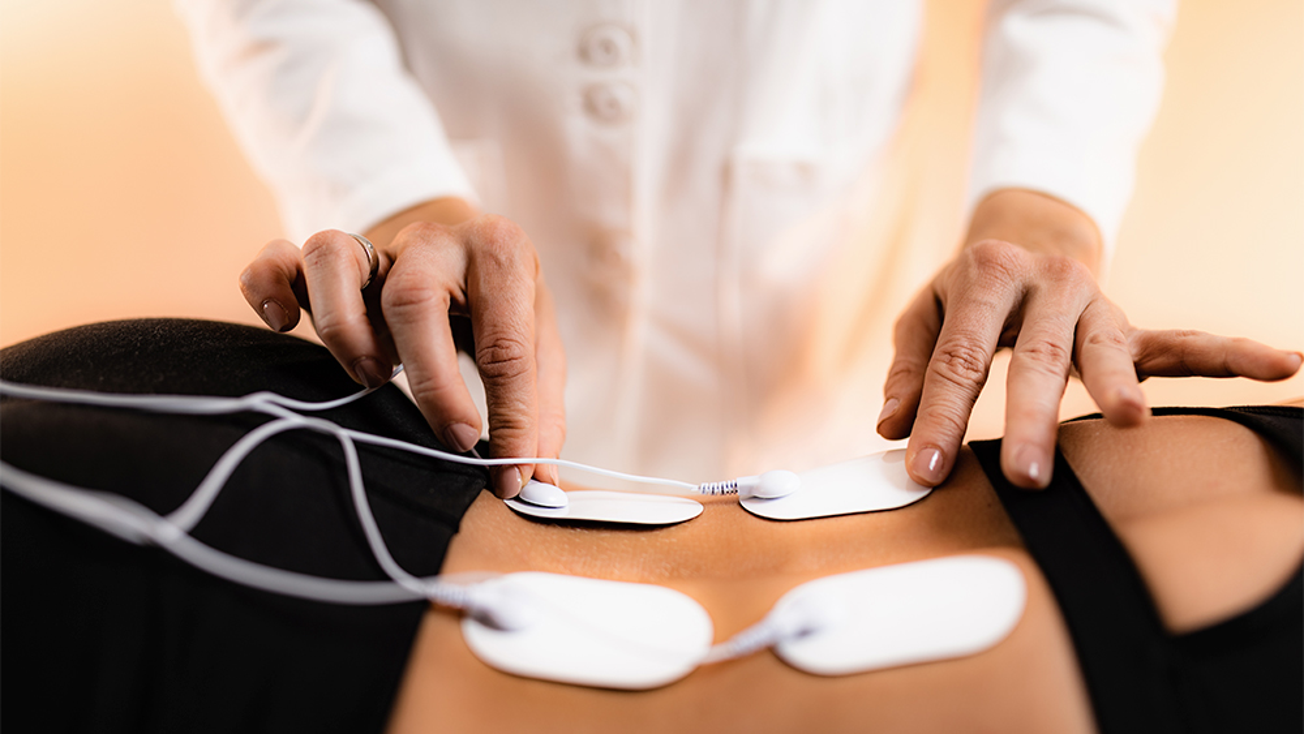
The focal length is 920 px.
**Question:** Tell me if the white electrode pad near column 592, row 632 would slide into a 0.02m opening without touching the sides.
**Answer:** nope

**Question:** Let me know the depth of the white electrode pad near column 592, row 632. I need it in m. Digits only.
**Answer:** 0.319

**Question:** Roughly how long would you say the white electrode pad near column 592, row 632 is in m? Digits only.
**Answer:** 0.086

